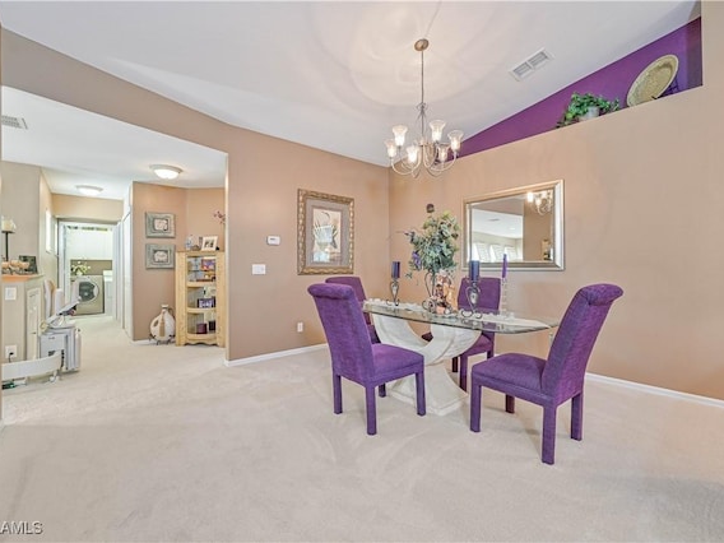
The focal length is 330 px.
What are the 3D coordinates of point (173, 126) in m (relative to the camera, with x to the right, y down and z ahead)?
(-1.83, -1.40, 3.23)

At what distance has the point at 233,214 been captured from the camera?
3.72 metres

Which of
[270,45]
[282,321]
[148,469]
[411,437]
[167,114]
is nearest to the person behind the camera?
[148,469]

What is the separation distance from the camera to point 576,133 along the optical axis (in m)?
3.32

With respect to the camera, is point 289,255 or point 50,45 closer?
point 50,45

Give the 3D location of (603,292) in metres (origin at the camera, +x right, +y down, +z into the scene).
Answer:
(1.26, 0.11, 1.73)

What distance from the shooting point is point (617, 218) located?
309cm

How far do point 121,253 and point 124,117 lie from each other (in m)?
4.07

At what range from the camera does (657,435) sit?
2163 mm

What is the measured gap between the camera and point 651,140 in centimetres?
289

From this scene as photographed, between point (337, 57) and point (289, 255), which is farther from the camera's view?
point (289, 255)

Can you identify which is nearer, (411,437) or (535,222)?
(411,437)

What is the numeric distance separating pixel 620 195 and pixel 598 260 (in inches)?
24.4

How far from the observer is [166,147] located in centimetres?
346

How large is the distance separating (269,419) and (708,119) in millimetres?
4092

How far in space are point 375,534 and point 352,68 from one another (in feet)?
11.0

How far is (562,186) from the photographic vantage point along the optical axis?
11.2ft

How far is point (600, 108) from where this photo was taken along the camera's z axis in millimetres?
3264

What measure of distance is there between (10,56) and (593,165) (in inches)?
189

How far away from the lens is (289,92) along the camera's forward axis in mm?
3213

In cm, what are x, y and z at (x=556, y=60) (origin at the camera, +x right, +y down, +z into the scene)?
(188, -204, 321)

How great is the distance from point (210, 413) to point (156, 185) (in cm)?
399

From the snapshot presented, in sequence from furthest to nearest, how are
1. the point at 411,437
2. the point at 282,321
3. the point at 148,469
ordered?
the point at 282,321 > the point at 411,437 > the point at 148,469
